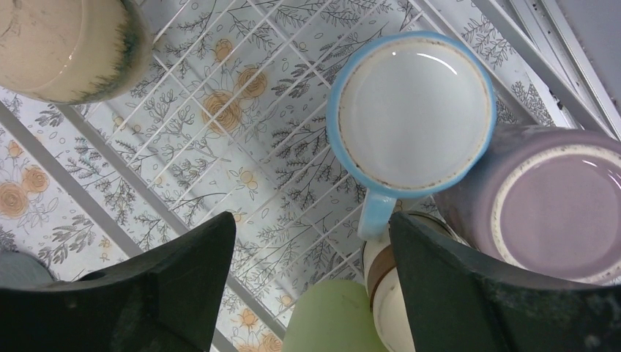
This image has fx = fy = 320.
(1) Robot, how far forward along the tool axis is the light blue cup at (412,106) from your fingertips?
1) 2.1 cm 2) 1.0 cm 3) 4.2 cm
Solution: 3) 4.2 cm
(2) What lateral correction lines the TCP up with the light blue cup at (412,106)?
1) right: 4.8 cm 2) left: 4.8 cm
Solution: 1) right: 4.8 cm
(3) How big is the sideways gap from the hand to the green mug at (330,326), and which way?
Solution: right: 1.2 cm
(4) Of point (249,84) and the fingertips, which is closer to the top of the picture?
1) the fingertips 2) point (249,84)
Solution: 2) point (249,84)
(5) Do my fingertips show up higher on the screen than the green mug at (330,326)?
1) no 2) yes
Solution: 2) yes
